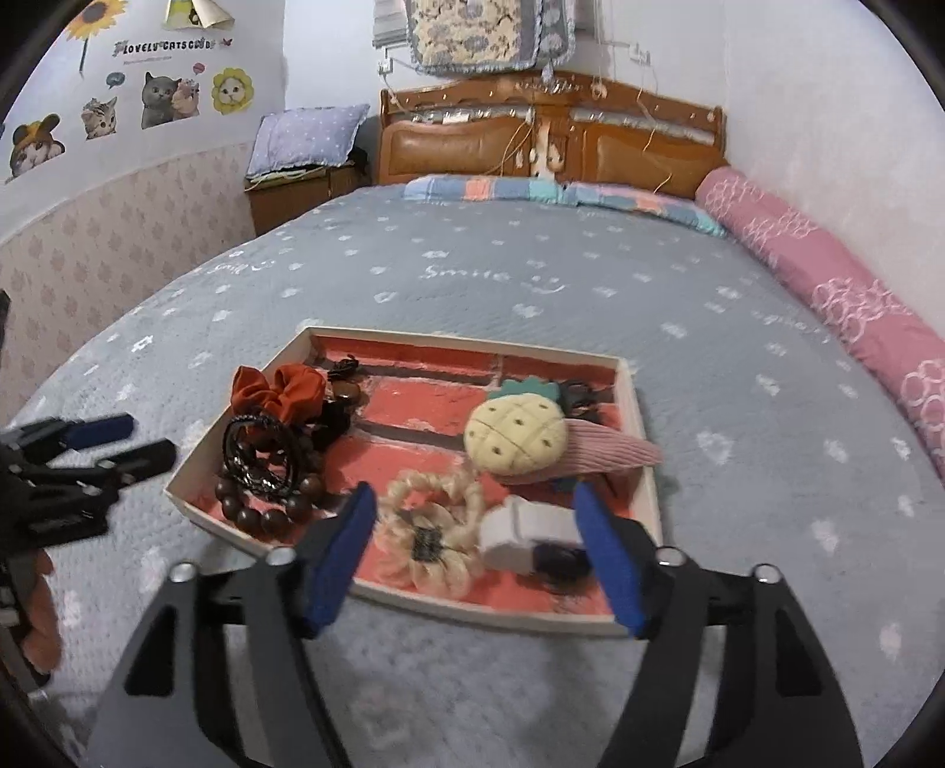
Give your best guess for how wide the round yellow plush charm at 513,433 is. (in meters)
Around 0.059 m.

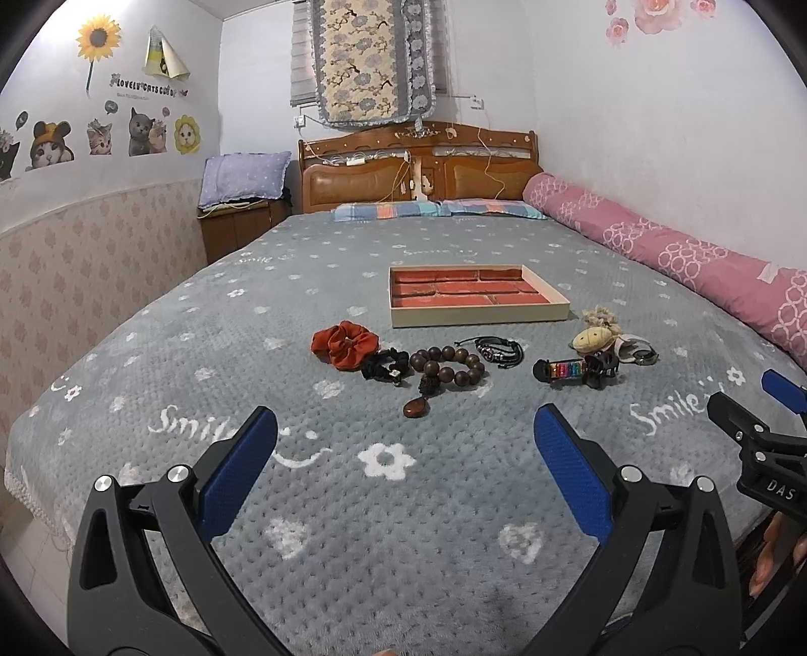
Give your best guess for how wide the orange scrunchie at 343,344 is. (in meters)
Around 0.067 m.

